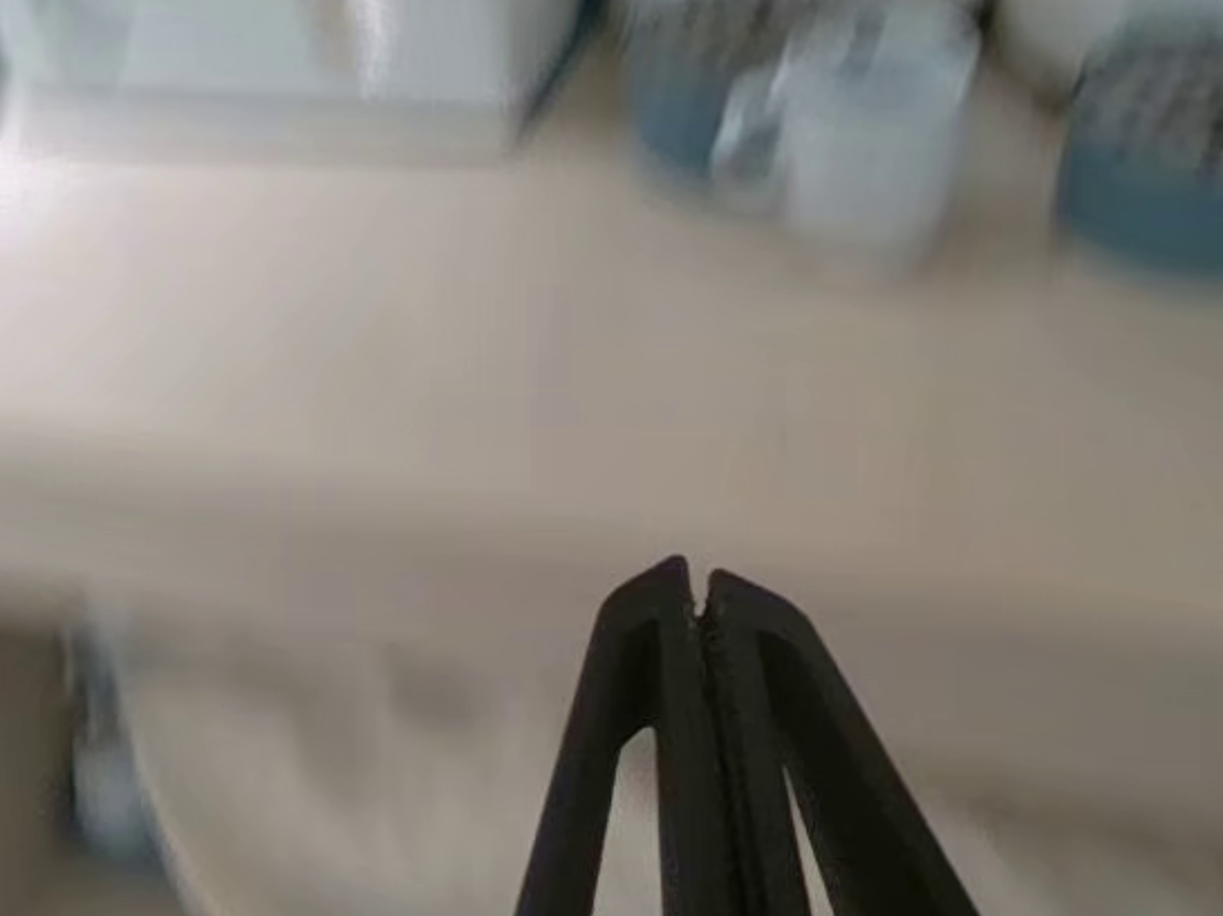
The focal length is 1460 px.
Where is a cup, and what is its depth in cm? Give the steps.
Position in the image: (834, 153)
Endpoints: (813, 243), (880, 6)
Span in pixels = √((880 − 813)² + (243 − 6)²) = 246 px
Real span ≈ 10.0 cm
Distance from the camera = focal length × real span / span in pixels = 1460 × 10.0 / 246 = 59.3 cm
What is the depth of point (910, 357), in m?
0.546
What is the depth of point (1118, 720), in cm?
48.0
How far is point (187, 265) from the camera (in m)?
0.640
